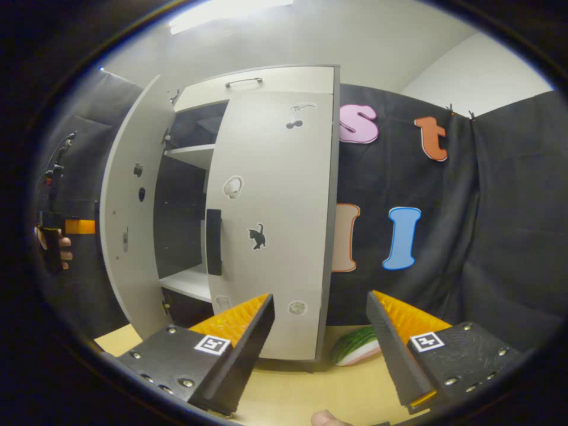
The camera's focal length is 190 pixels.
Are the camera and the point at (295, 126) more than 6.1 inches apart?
Yes.
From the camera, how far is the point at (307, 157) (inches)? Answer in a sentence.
In this image, the depth of the point at (307, 157) is roughly 14.9 inches.
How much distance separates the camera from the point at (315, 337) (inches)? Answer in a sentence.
In this image, the depth of the point at (315, 337) is roughly 15.1 inches.
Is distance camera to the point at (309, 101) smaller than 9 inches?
No.
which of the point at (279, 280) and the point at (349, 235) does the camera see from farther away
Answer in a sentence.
Out of the point at (279, 280) and the point at (349, 235), the one further from the camera is the point at (349, 235).
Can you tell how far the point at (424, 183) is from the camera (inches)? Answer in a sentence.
The depth at the point at (424, 183) is 25.9 inches.
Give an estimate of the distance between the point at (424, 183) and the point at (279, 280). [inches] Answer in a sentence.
Measured in 3D, the distance from the point at (424, 183) to the point at (279, 280) is 29.5 inches.
